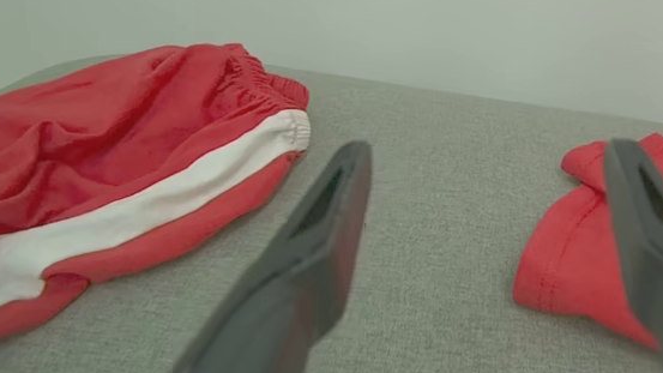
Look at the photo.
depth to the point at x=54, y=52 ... 27 inches
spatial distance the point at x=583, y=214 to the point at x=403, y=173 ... 4 inches
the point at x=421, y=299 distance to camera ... 10 inches
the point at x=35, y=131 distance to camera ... 12 inches
